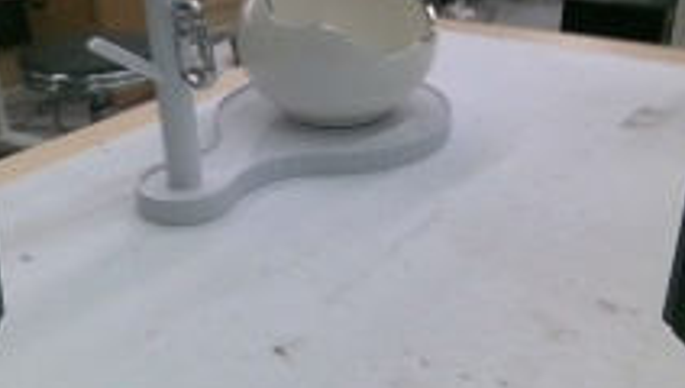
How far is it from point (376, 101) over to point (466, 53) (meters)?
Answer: 0.300 metres.
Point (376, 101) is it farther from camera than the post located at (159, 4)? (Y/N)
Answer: Y.
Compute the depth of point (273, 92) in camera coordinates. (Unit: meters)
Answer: 0.445 metres.
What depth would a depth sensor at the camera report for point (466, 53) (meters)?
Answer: 0.715 metres.
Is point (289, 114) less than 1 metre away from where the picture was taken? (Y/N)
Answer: Y.
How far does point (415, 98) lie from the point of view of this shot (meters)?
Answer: 0.519 metres.
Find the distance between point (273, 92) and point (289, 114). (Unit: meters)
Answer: 0.052 metres.
